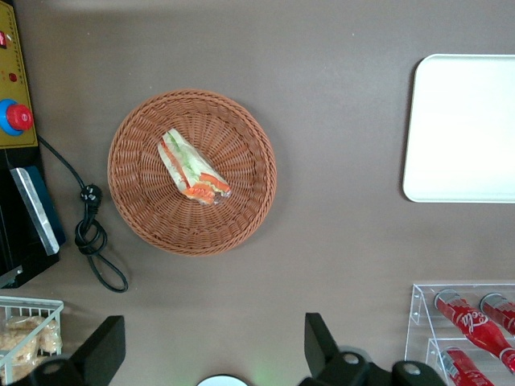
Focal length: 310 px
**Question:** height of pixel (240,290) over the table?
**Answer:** about 0.0 inches

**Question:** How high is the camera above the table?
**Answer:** about 23.3 inches

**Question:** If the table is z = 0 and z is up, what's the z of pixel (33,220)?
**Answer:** about 3.8 inches

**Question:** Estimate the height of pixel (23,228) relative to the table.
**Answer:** about 3.8 inches

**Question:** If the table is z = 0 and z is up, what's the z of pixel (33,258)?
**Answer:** about 3.5 inches

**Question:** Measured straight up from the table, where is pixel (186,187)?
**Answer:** about 5.1 inches

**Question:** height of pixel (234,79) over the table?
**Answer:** about 0.0 inches

